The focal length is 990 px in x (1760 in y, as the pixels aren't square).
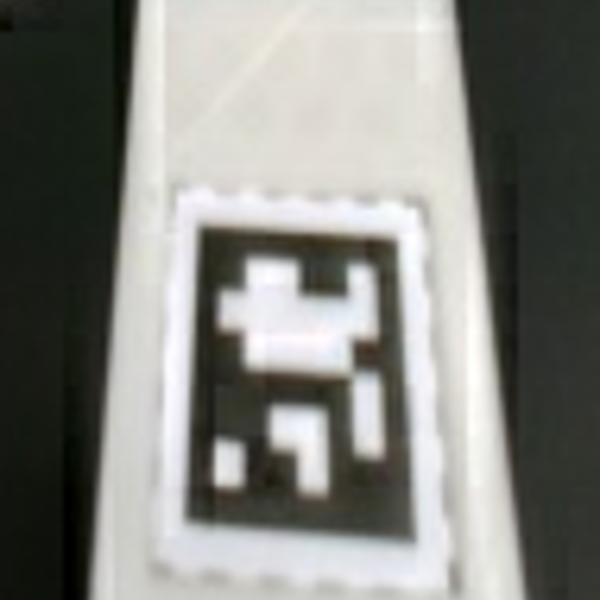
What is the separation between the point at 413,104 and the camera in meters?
0.106

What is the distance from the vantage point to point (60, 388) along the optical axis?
0.426ft

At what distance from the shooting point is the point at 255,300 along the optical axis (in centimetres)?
9.4

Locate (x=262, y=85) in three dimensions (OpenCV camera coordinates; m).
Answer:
(-0.004, -0.013, 0.106)

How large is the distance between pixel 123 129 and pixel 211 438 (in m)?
0.067

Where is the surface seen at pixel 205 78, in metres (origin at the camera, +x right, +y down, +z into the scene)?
(-0.010, -0.013, 0.106)

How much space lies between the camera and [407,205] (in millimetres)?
100

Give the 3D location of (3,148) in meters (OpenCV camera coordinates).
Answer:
(-0.044, -0.013, 0.145)

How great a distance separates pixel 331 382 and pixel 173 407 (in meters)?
0.014

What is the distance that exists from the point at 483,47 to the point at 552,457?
4.4 cm

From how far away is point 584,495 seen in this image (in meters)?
0.129

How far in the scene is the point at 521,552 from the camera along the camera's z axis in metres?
0.126

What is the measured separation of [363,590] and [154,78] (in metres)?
0.041

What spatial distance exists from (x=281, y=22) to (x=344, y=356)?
0.028m

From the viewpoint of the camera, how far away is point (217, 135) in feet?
0.337

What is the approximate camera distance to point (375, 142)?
104mm

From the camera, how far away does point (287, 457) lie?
87 millimetres
